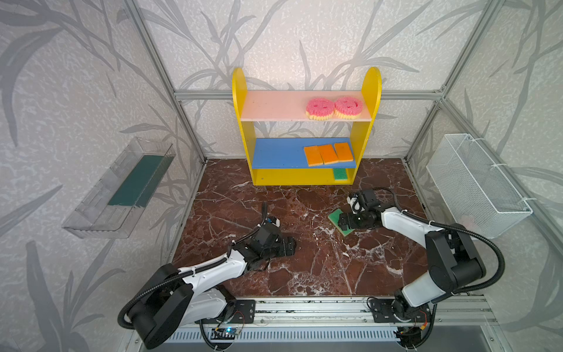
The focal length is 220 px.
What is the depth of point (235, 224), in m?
0.97
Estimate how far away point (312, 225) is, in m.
0.97
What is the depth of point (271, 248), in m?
0.73
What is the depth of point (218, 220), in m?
0.99
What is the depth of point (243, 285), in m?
0.81
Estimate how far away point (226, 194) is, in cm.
108.1
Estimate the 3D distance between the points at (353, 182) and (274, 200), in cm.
41.5
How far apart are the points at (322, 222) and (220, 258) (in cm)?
53.3
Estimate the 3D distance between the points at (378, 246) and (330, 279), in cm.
25.3
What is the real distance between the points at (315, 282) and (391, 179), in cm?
66.1
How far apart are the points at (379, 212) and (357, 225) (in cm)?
18.9
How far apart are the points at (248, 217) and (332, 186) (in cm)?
44.8
